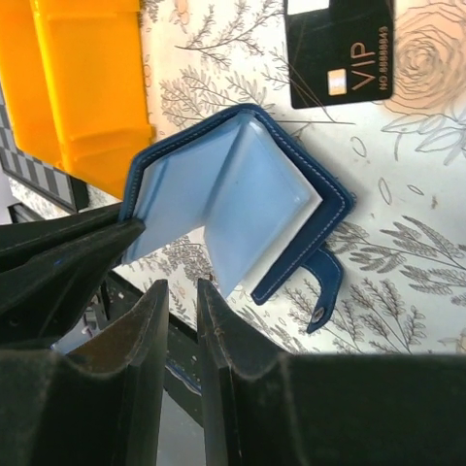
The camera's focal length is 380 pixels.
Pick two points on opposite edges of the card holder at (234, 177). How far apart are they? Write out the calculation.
Physical span ~ 10.2 cm
Edge pixels: (132, 162), (328, 235)
Span in pixels = sqrt((328 - 132)**2 + (235 - 162)**2) = 209 px
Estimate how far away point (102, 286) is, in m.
0.523
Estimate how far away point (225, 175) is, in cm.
21.7
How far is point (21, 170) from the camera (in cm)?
57.9
